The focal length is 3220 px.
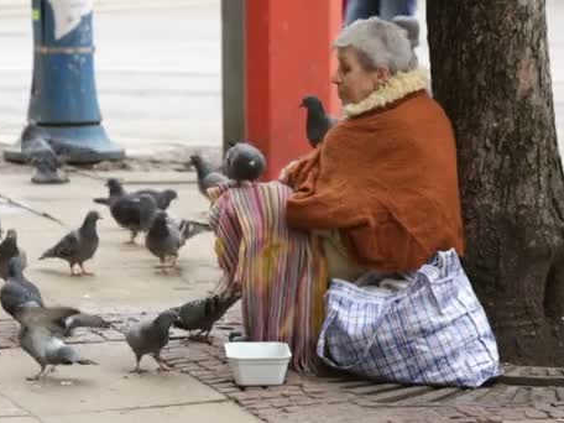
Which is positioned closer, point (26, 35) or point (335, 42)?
point (335, 42)

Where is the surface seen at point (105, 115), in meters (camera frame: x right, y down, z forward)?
(-1.73, -0.94, 31.63)

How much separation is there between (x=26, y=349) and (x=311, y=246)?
4.12ft

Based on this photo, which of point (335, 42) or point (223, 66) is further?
point (223, 66)

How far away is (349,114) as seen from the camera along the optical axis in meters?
13.2

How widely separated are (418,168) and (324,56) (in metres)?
9.23

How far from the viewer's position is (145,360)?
13596mm

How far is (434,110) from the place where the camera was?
13.2 meters

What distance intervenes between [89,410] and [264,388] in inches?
33.6

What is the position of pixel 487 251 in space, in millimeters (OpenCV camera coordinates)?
(862, 168, 13469)

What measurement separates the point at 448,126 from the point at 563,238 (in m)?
0.72

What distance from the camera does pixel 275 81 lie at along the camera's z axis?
2183cm

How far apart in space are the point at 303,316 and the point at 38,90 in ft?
40.9

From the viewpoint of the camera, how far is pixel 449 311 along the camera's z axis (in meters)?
12.8

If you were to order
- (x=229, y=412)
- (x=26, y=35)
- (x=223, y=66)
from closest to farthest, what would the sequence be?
(x=229, y=412)
(x=223, y=66)
(x=26, y=35)

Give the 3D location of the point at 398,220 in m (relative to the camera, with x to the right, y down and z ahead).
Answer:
(0.47, 0.04, 12.81)

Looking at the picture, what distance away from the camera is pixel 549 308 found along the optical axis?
1361cm

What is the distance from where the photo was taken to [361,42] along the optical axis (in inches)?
515

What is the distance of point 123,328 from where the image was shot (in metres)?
14.7

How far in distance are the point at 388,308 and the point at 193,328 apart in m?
1.45

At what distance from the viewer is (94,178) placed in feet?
78.2

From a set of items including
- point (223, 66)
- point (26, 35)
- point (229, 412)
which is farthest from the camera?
point (26, 35)
